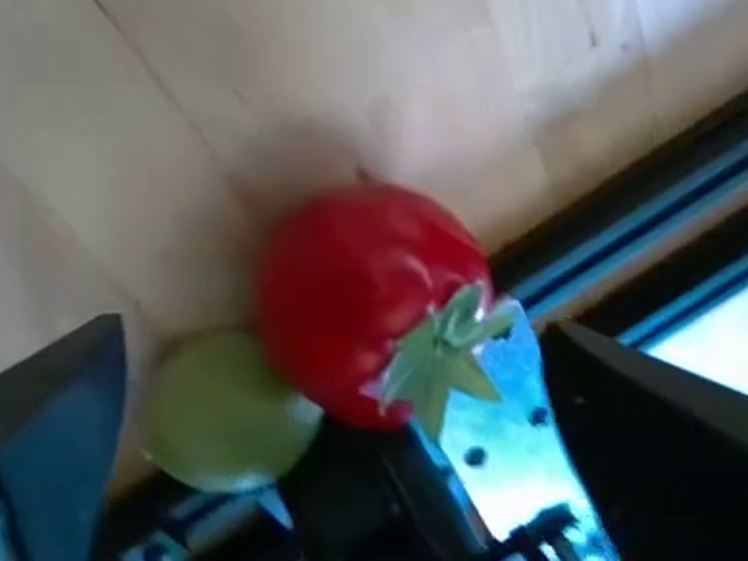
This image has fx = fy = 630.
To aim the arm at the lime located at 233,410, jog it 3.0 centimeters left and 6.6 centimeters down.
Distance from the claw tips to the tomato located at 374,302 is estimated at 6.1 centimeters.
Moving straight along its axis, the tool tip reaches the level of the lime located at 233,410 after 7.5 centimeters.
